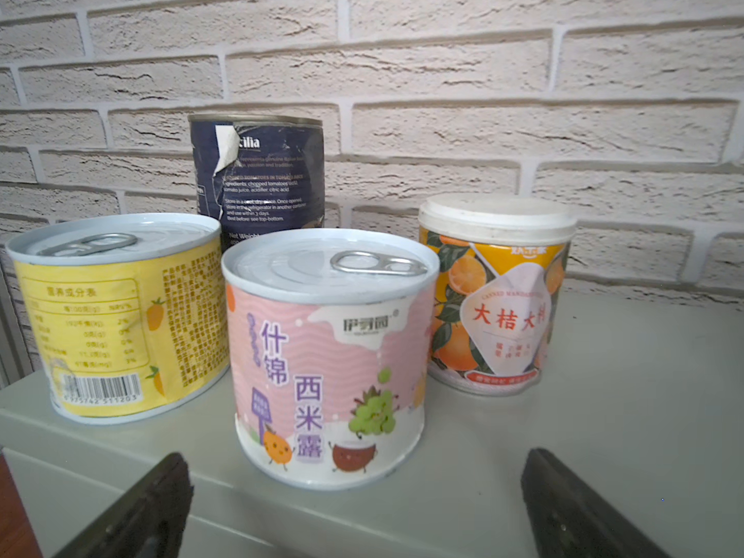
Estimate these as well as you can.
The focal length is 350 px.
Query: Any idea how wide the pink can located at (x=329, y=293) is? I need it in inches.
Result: 2.5 inches
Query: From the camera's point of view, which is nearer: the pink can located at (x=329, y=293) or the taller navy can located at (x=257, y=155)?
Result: The pink can
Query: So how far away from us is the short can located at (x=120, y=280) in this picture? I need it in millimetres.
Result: 120 millimetres
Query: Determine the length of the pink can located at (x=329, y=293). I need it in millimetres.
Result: 92 millimetres
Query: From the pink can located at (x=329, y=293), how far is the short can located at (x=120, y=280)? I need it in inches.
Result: 3.1 inches
